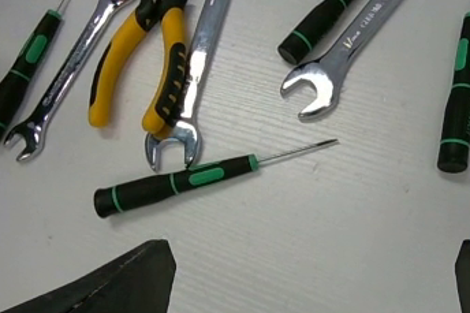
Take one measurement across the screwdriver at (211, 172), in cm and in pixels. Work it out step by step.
Actual span ~ 14.3 cm
Opposite edges: (95, 205), (332, 139)
Span in the image = sqrt((332 - 95)**2 + (205 - 139)**2) = 246 px
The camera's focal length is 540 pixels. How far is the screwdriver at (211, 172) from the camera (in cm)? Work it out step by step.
Distance from the camera = focal length * actual span / span in the image = 540 * 14.3 / 246 = 31.4 cm
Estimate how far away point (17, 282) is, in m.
0.322
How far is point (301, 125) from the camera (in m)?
0.321
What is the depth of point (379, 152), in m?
0.310
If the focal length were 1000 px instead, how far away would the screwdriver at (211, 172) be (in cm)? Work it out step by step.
Distance from the camera = focal length * actual span / span in the image = 1000 * 14.3 / 246 = 58.1 cm
